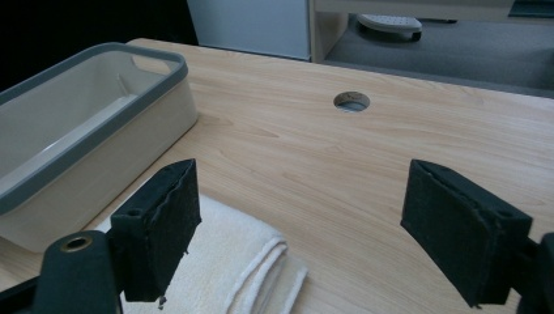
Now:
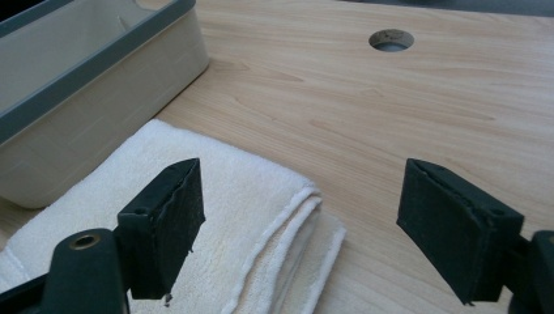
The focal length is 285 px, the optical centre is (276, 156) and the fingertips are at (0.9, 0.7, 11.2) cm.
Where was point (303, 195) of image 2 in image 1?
[272, 244]
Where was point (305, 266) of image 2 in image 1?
[273, 299]
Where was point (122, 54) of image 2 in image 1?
[126, 120]
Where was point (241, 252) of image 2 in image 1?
[224, 290]
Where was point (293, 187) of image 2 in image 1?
[264, 238]
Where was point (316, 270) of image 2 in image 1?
[283, 302]
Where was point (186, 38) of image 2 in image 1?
[179, 100]
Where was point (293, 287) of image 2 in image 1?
out of view
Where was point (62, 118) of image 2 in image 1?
[74, 175]
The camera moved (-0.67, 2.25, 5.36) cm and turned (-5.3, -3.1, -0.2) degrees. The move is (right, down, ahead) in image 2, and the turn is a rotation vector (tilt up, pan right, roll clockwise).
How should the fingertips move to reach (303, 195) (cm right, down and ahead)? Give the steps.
Match in image 1: (272, 244)
Lens distortion: small
With the camera's turn undone = (272, 244) rotated by (5.3, 3.1, 0.2) degrees = (287, 216)
Shift in y = 216 - 195 = 21 px
Pixels from centre = 216 - 156 = 60 px
Depth = (focal length * move down - pixels from centre * move ahead) / shift = (285 * 2.25 - 60 * 5.36) / 21 = (641.25 - 321.6) / 21 = 319.65 / 21 = 15.2 cm
Right of the camera = (x - centre x) * depth / focal length = (303 - 276) * 15.2 / 285 = 1.4 cm
Down from the camera = (y - centre y) * depth / focal length = (195 - 156) * 15.2 / 285 = 2.1 cm
Offset = (right, down, depth) - fingertips = (1.4, 2.1, 15.2) - (0.9, 0.7, 11.2) = (0.5, 1.4, 4.0) cm
Would closing now pinch that exact spot? no
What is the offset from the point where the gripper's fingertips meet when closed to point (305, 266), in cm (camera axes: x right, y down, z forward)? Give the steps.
Match in image 1: (273, 299)
Lens distortion: small
With the camera's turn undone = (273, 299) rotated by (5.3, 3.1, 0.2) degrees = (288, 267)
Shift in x = 288 - 305 = -17 px
Pixels from centre = 288 - 276 = 12 px
Depth = (focal length * move right - pixels from centre * move ahead) / shift = (285 * (-0.67) - 12 * 5.36) / (-17) = (-190.95 - 64.32) / (-17) = -255.27 / (-17) = 15.0 cm
Right of the camera = (x - centre x) * depth / focal length = (305 - 276) * 15.0 / 285 = 1.5 cm
Down from the camera = (y - centre y) * depth / focal length = (266 - 156) * 15.0 / 285 = 5.8 cm
Offset = (right, down, depth) - fingertips = (1.5, 5.8, 15.0) - (0.9, 0.7, 11.2) = (0.6, 5.1, 3.8) cm
Would closing now pinch that exact spot? no
